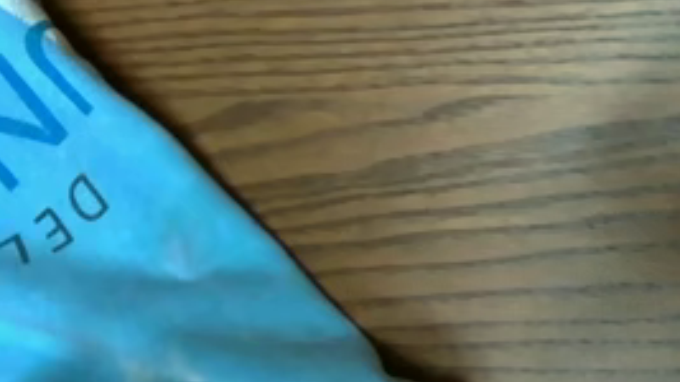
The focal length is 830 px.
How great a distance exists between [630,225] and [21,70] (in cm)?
20.2

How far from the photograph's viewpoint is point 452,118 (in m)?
0.240

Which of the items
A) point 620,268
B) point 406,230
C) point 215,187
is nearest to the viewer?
point 620,268

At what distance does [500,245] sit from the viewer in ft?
0.785

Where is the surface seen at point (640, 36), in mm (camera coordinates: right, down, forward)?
(79, -41, 211)

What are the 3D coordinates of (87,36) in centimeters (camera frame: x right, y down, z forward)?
(-8.0, -5.0, 29.7)

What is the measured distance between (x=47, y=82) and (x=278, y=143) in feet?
0.264

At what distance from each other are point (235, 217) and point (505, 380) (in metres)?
0.102

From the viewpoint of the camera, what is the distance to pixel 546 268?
234mm

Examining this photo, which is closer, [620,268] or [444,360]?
[620,268]

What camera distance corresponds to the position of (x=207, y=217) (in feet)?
0.917

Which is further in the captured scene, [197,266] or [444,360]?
[197,266]

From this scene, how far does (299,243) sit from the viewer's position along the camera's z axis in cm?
27.3

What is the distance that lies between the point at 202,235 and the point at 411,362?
79 millimetres

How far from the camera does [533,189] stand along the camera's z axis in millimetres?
232

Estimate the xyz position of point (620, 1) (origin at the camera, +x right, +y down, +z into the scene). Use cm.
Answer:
(7.3, -5.0, 21.2)

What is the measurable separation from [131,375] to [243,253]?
0.056 meters

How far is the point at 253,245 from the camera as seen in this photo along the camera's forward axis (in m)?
0.277

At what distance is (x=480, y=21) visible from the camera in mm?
231

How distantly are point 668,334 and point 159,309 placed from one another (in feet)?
0.533

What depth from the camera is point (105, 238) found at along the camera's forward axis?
0.291m

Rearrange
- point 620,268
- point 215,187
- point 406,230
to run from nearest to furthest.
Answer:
point 620,268 < point 406,230 < point 215,187

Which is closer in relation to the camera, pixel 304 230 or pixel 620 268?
pixel 620 268
